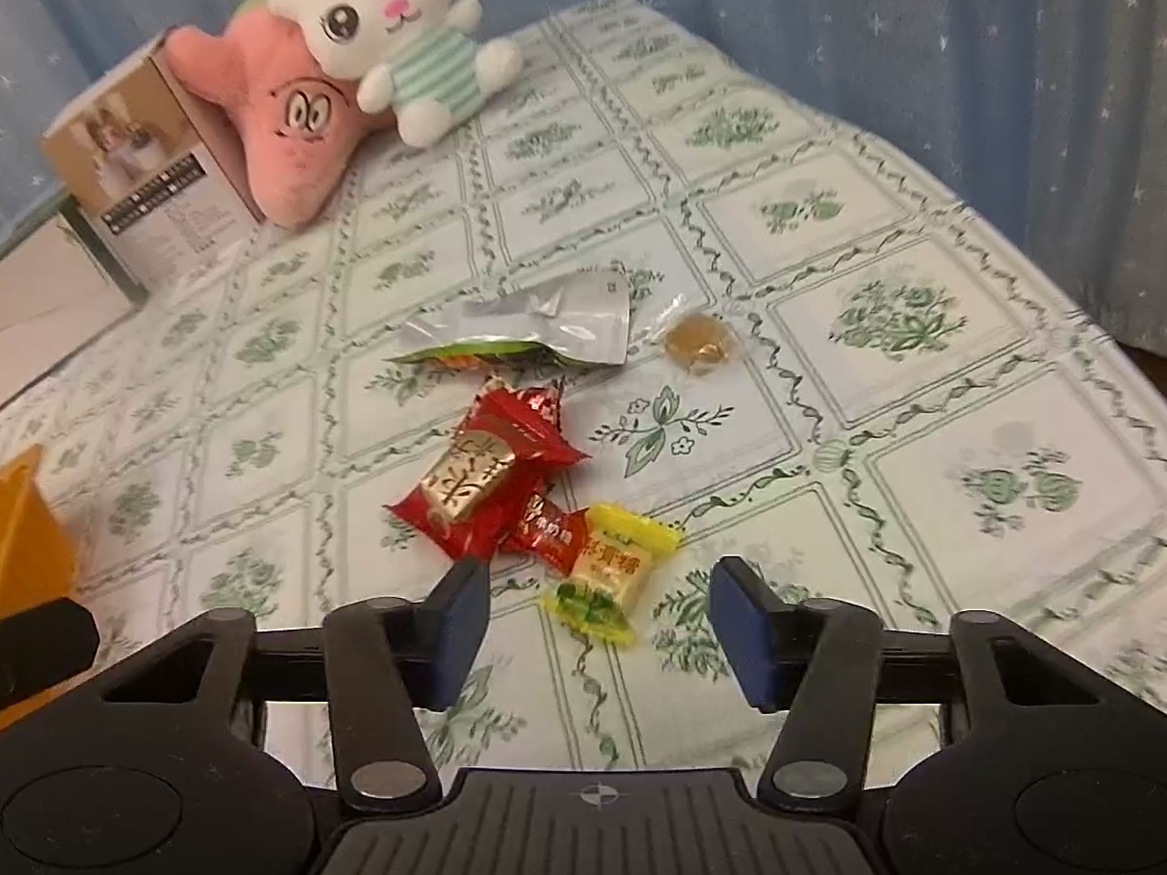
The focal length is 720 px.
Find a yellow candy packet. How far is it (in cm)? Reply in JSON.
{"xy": [591, 601], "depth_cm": 22.3}
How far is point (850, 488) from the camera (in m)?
0.228
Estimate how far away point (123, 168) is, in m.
0.481
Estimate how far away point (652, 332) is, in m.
0.309
